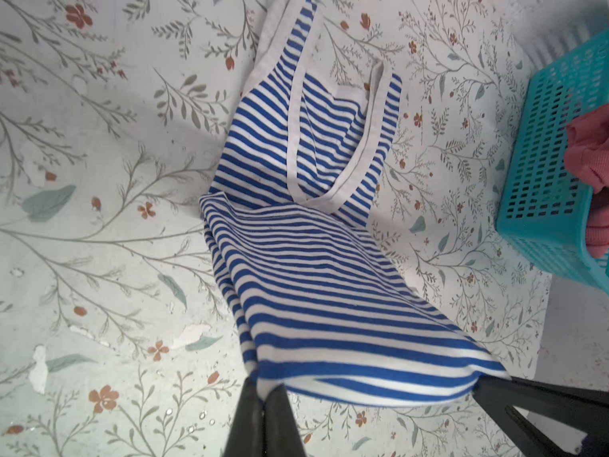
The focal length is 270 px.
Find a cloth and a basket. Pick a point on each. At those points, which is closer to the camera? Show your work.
Cloth: at (278, 258), depth ≈ 16.5 cm
Basket: at (539, 227), depth ≈ 37.4 cm
Depths: 16.5 < 37.4
Closer to the camera: cloth
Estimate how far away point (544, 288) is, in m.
0.526
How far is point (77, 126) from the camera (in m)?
0.183
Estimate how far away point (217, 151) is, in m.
0.225
